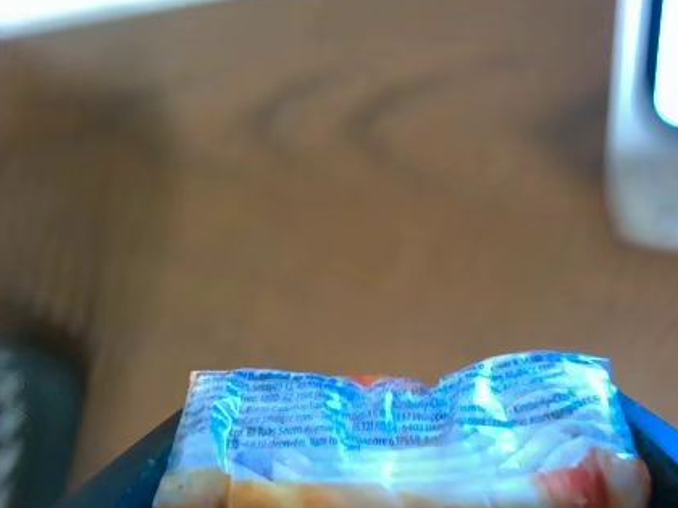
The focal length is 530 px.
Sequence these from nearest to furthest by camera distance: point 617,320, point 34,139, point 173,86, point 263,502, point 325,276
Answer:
point 263,502
point 617,320
point 325,276
point 173,86
point 34,139

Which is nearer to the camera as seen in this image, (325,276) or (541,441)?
(541,441)

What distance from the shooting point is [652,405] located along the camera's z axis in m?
0.185

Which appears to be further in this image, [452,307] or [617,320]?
[452,307]

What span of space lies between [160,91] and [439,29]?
0.794 feet

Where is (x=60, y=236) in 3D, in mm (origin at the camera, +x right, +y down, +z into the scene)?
(-242, -16, 480)

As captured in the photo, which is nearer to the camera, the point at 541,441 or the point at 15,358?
the point at 541,441

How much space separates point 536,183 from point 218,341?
21.5 centimetres

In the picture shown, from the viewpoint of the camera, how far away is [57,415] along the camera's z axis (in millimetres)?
399

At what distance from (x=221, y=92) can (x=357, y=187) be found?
144mm

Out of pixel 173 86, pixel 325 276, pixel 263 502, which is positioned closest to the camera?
pixel 263 502

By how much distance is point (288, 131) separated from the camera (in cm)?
32.1

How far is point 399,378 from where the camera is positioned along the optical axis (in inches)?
9.92

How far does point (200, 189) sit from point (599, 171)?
0.257 meters

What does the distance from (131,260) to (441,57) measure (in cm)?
27.5

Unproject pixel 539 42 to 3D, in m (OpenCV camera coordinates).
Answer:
(0.091, -0.096, 0.228)

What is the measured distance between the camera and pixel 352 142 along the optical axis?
0.947 feet

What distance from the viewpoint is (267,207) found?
0.324 m

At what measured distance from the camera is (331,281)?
286 millimetres

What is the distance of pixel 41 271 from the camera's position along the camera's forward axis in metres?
0.494

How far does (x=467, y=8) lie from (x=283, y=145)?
13.2cm

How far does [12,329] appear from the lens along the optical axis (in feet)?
1.643

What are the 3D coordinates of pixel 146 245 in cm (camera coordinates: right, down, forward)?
(-14.0, -0.6, 39.8)
